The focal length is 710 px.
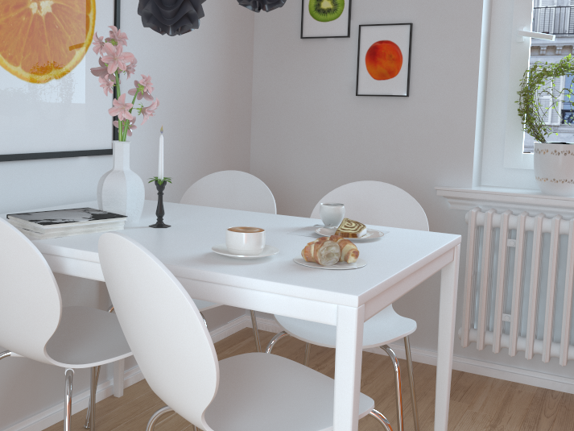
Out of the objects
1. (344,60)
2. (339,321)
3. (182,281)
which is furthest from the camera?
(344,60)

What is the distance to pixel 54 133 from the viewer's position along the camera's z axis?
2.35 meters

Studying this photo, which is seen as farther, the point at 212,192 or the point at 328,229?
the point at 212,192

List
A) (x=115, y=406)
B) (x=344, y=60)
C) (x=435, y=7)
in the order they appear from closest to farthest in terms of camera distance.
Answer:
(x=115, y=406), (x=435, y=7), (x=344, y=60)

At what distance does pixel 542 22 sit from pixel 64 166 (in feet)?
6.80

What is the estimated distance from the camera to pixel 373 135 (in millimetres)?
3294

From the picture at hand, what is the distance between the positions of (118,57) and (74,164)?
0.58m

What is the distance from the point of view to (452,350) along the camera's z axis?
2.15 metres

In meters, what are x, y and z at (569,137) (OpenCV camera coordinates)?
(1.19, -0.33, 3.09)

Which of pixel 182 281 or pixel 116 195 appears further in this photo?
pixel 116 195

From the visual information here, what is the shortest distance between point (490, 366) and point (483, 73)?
1266 millimetres

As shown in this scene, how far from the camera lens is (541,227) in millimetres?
2907

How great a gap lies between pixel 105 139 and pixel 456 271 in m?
1.33

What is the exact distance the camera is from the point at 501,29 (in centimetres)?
317

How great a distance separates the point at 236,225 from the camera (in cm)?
213

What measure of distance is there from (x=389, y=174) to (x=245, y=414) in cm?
187

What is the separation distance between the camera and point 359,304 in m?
1.39

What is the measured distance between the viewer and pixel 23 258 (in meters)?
1.63

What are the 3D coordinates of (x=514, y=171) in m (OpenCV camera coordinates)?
(1.00, -0.19, 3.22)

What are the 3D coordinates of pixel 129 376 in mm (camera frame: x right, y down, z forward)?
(-632, 644, 2859)

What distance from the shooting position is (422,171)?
3214 mm

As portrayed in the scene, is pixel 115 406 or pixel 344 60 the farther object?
pixel 344 60

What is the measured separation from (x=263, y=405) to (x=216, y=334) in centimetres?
180
